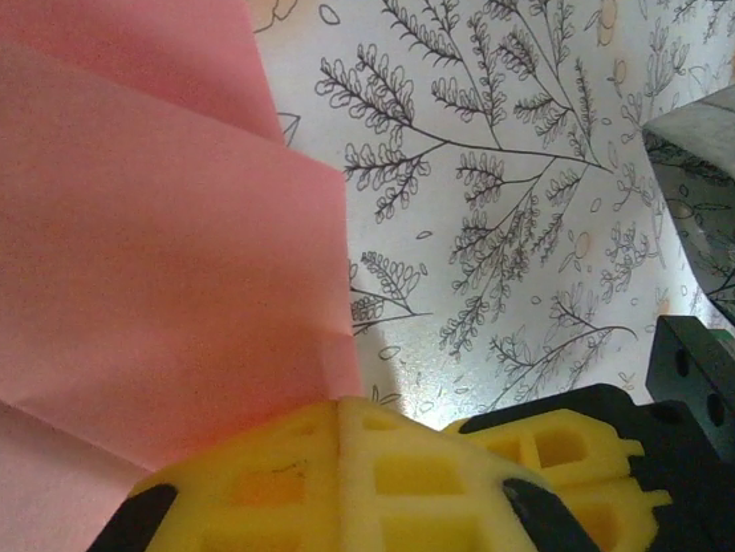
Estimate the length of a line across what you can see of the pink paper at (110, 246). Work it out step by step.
Real size: about 4.7 cm
Edge pixels: (45, 419), (165, 103)
Apparent size = sqrt((165 - 45)^2 + (419 - 103)^2) = 338 px
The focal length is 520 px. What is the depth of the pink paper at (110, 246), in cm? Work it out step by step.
Distance from the camera = focal length * real size / apparent size = 520 * 4.7 / 338 = 7.2 cm
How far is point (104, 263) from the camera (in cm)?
7.0
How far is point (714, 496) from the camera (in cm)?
8.8
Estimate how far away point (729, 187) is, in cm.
8.2
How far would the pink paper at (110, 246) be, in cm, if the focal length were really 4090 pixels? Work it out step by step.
Distance from the camera = focal length * real size / apparent size = 4090 * 4.7 / 338 = 56.9 cm
